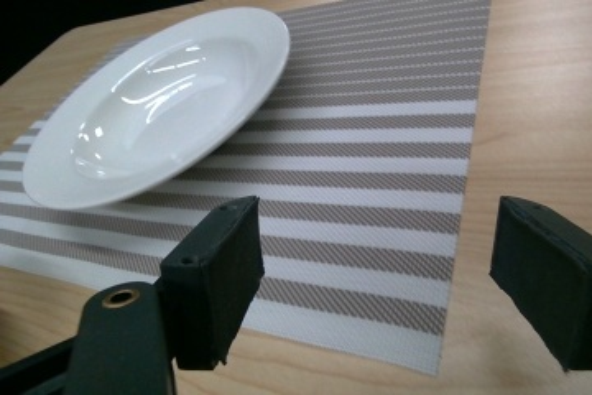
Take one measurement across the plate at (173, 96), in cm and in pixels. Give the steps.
Real size ≈ 20.0 cm
Opposite edges: (28, 194), (283, 25)
Apparent size = sqrt((283 - 28)^2 + (194 - 25)^2) = 306 px
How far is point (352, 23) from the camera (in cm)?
30.3
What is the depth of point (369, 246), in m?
0.174
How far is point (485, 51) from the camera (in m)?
0.231
